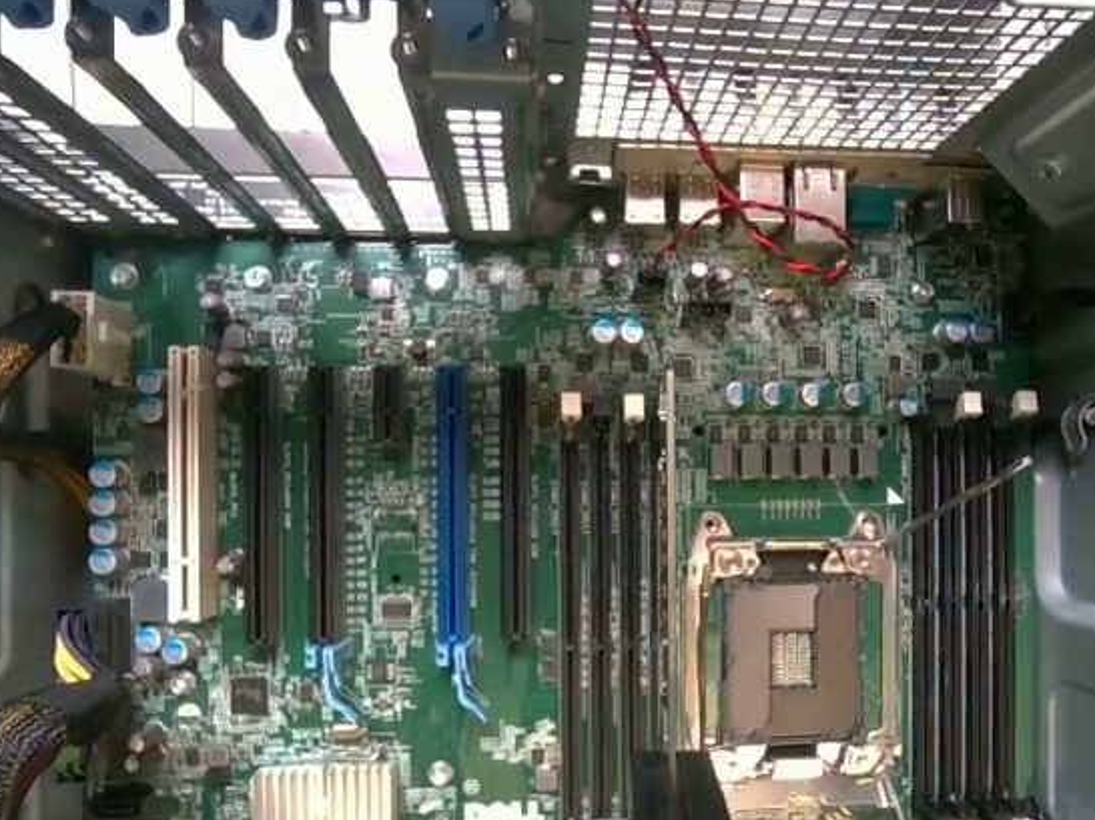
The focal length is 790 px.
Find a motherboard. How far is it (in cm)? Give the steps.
Location: (462, 530)
Edge pixels: (108, 600), (1027, 528)
Span in the image = sqrt((1027 - 108)^2 + (600 - 528)^2) = 922 px
Actual span: about 31.5 cm
Distance = focal length * actual span / span in the image = 790 * 31.5 / 922 = 27.0 cm
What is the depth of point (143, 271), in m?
0.255
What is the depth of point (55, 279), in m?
0.245
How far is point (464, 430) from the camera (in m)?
0.261
